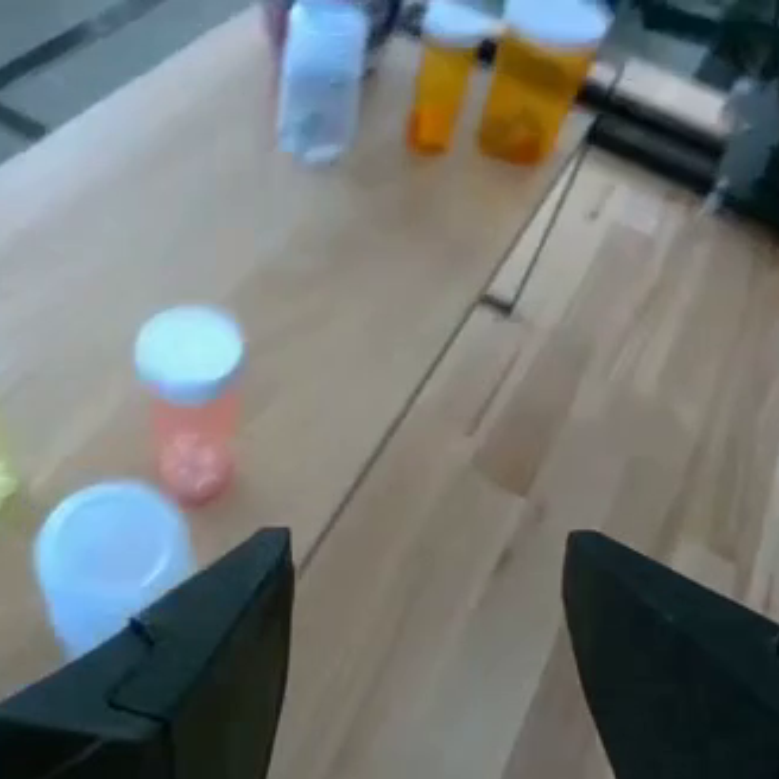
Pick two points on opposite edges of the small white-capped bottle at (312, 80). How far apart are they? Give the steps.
Actual size ≈ 3.4 cm
Edges: (280, 76), (360, 86)
Apparent size = √((360 - 280)² + (86 - 76)²) = 81 px
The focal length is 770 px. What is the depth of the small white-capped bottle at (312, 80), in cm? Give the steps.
Depth = focal length · actual size / apparent size = 770 · 3.4 / 81 = 32.3 cm
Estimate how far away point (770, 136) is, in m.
0.655
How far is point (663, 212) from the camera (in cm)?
63.4
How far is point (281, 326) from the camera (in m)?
0.287
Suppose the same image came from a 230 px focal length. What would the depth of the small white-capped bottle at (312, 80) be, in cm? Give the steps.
Depth = focal length · actual size / apparent size = 230 · 3.4 / 81 = 9.7 cm
